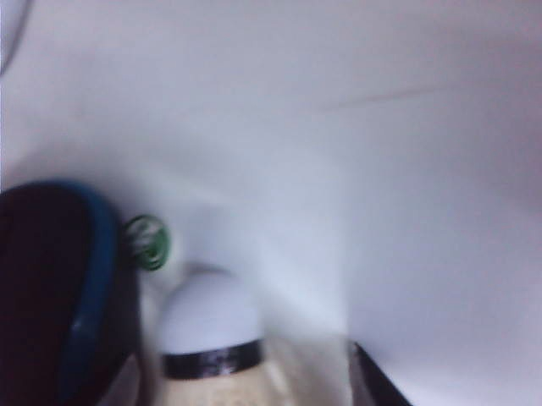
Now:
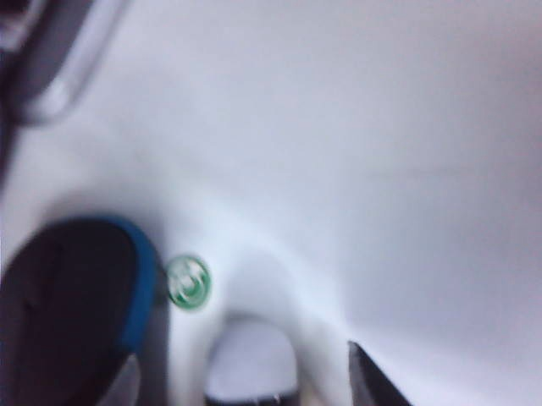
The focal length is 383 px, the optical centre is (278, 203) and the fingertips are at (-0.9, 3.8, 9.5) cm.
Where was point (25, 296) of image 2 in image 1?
out of view
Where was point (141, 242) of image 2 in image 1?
[97, 206]
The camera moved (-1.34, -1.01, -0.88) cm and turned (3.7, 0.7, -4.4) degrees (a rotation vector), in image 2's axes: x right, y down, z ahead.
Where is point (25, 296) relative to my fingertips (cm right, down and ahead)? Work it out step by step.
In image 1: out of view, so can't triangulate
Estimated depth: about 11.2 cm
Right of the camera = (x - centre x) * depth / focal length = (25 - 278) * 11.2 / 383 = -7.4 cm
Down from the camera = (y - centre y) * depth / focal length = (296 - 203) * 11.2 / 383 = 2.7 cm
Offset = (right, down, depth) - fingertips = (-7.4, 2.7, 11.2) - (-0.9, 3.8, 9.5) = (-6.5, -1.1, 1.7) cm
Between the fingers? no
